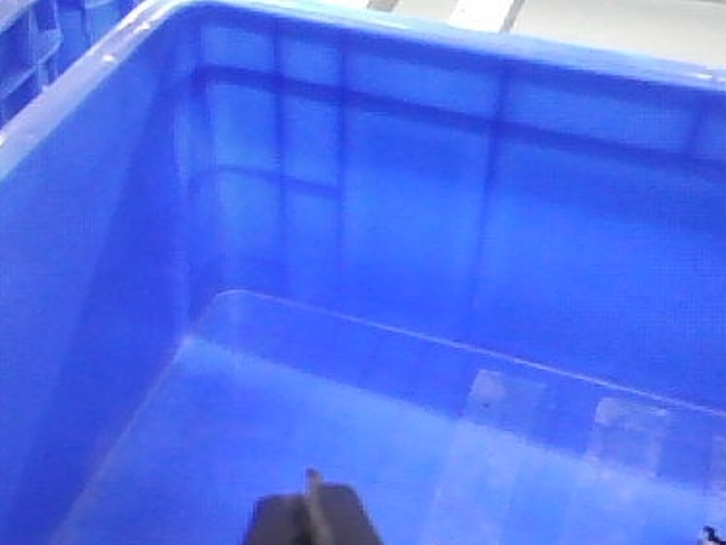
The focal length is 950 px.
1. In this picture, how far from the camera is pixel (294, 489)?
39.8 cm
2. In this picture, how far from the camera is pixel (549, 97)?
36.0 cm
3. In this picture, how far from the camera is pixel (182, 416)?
42.2 cm
